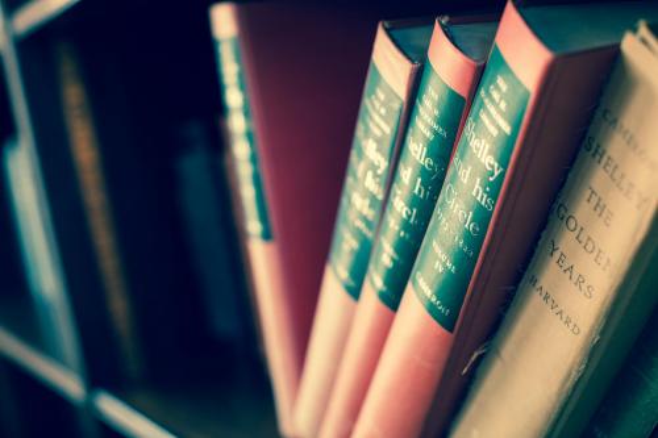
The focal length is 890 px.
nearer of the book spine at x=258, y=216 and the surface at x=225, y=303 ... book spine at x=258, y=216
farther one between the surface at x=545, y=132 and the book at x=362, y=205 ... book at x=362, y=205
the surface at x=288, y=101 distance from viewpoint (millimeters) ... 515
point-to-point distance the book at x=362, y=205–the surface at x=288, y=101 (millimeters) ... 89
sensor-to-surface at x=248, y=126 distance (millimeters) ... 507
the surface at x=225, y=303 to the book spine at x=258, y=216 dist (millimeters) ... 195
